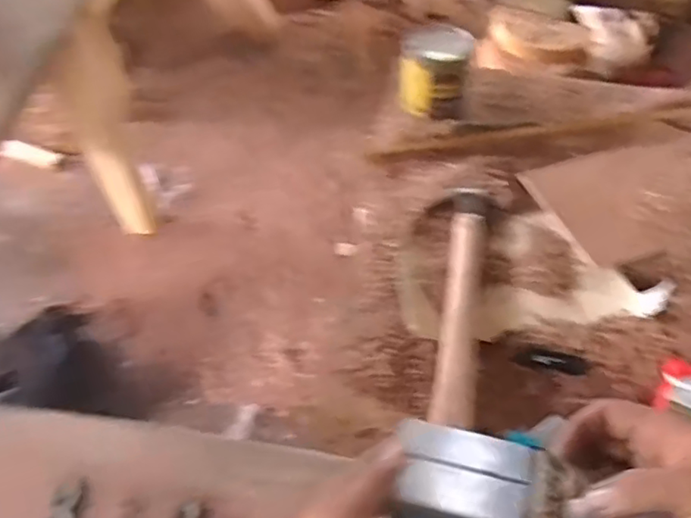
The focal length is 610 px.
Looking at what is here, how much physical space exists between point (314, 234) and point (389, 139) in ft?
3.189

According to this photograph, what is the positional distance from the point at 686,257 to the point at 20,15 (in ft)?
4.829

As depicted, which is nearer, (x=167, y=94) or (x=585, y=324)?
(x=585, y=324)

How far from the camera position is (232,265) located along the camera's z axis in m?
1.970

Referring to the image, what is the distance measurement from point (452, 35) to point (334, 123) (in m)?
1.253

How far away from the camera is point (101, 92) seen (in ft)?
5.625

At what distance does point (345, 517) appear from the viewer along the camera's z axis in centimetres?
41.0

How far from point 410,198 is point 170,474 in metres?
0.520

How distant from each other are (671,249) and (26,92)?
1.170 m

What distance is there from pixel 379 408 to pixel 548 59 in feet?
6.286

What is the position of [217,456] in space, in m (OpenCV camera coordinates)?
(-0.125, 0.196, 0.615)

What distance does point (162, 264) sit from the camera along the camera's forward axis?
1920mm

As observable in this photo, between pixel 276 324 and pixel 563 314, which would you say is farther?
pixel 276 324

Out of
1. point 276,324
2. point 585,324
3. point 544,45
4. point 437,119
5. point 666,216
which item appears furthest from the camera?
point 544,45

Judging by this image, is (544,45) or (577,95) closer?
(577,95)

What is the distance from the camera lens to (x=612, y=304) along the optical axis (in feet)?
2.544

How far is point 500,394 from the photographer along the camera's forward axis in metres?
0.757

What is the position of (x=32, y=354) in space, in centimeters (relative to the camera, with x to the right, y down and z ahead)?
(-74.0, 22.8, 151.6)

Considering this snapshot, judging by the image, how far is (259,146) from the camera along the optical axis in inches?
88.74

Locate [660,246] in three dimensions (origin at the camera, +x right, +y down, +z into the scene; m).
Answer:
(0.449, -0.018, 0.825)

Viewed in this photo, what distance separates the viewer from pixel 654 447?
0.379 metres

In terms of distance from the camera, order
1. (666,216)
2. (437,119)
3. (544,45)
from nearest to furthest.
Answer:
1. (666,216)
2. (437,119)
3. (544,45)

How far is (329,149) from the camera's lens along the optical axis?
7.226 ft
